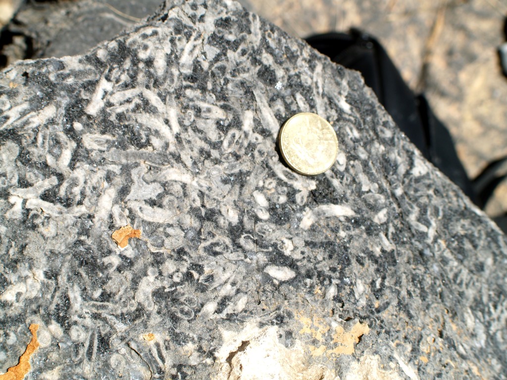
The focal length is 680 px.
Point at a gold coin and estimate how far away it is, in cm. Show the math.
Position in the image: (308, 144)
Edge pixels: (293, 115), (323, 171)
Size in pixels = √((323 - 293)² + (171 - 115)²) = 64 px
Physical size ≈ 2.5 cm
Distance = focal length × physical size / size in pixels = 680 × 2.5 / 64 = 26.6 cm
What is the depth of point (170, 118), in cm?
25.9
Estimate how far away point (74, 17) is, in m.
0.350
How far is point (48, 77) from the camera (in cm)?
25.1
